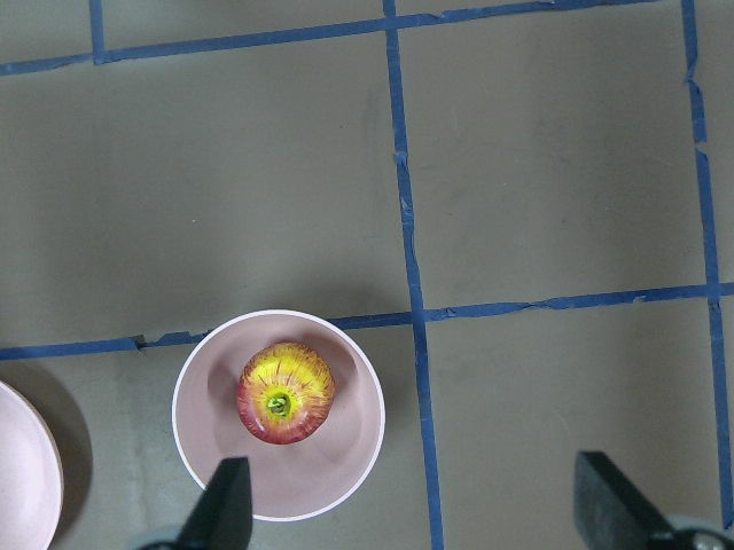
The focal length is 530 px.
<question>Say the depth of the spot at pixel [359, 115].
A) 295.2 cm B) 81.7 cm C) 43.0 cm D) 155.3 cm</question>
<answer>C</answer>
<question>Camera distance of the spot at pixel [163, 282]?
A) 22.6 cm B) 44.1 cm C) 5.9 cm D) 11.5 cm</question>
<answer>B</answer>
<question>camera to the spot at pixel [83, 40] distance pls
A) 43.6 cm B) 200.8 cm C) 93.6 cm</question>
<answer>A</answer>
